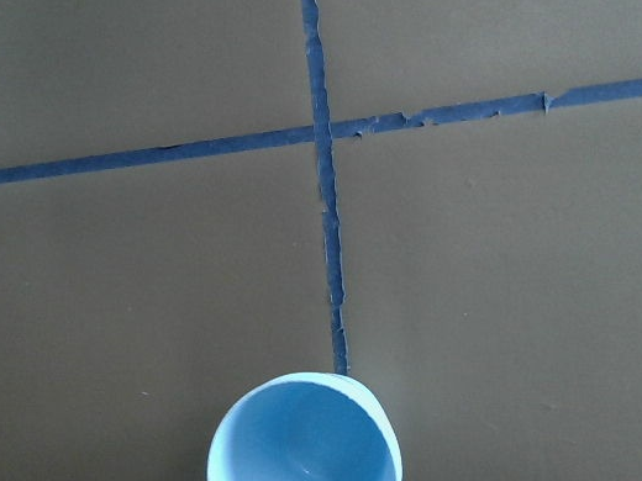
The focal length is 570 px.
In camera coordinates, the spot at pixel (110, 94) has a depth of 36 centimetres.
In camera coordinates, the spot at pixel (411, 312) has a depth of 32 centimetres.
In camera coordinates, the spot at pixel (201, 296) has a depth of 34 centimetres.
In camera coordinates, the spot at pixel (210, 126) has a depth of 35 centimetres.
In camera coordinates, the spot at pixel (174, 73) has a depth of 35 centimetres.
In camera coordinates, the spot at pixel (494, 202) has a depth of 32 centimetres.
